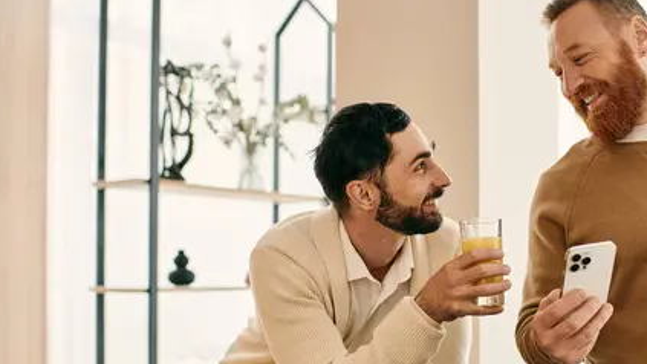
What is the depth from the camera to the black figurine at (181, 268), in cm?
371.1
